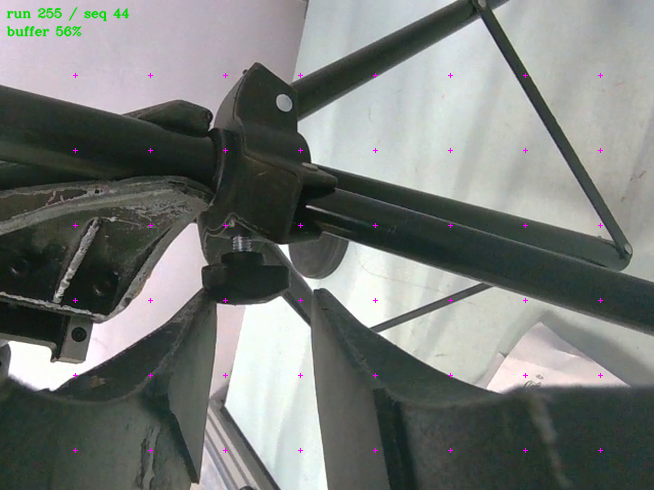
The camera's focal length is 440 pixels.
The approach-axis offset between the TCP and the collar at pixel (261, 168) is 1.2 cm.
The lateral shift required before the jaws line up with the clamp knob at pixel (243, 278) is 0.6 cm left.
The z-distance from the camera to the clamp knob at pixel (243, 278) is 13.5 cm.
